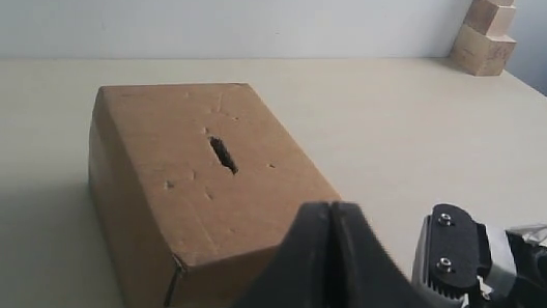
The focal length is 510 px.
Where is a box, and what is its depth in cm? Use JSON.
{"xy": [201, 180], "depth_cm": 34.6}
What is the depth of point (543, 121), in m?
0.91
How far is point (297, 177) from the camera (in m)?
0.38
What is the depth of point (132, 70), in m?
0.65
